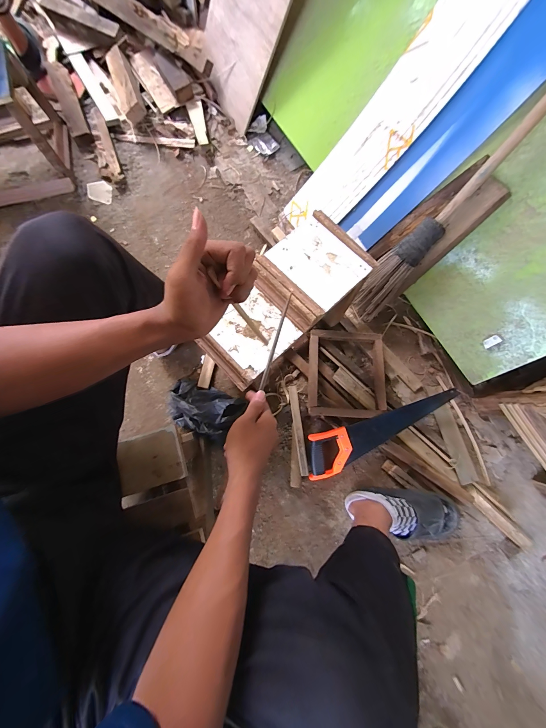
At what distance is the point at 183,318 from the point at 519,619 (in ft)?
3.47

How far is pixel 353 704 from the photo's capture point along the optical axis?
252mm

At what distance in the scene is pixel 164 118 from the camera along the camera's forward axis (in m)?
1.00

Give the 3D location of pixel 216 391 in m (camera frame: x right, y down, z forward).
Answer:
(-0.163, 0.078, 0.793)

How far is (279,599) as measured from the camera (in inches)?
12.97

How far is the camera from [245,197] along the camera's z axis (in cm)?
95.7

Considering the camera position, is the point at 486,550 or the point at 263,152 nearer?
the point at 486,550

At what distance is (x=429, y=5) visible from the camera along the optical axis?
0.63 meters

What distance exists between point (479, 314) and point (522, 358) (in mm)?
139

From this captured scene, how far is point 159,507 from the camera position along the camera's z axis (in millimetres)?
506

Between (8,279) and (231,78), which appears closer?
(8,279)

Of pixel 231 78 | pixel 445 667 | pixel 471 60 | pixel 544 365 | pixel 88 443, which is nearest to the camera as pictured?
pixel 88 443

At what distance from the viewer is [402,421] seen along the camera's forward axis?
72.5cm

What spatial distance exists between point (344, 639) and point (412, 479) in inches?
21.51

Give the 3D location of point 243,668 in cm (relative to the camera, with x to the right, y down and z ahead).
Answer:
(-3.0, 30.6, 27.8)

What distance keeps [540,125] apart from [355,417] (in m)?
0.72

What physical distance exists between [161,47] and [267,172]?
568 millimetres

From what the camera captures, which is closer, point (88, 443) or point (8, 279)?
point (8, 279)

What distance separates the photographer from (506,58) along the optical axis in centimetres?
55.7

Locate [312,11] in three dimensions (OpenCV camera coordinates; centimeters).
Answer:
(11.1, -99.9, 78.4)

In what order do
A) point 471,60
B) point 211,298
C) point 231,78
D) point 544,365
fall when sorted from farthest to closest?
point 231,78 → point 544,365 → point 471,60 → point 211,298

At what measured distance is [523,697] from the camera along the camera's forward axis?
637 mm

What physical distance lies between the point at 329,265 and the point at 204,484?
54.7 centimetres
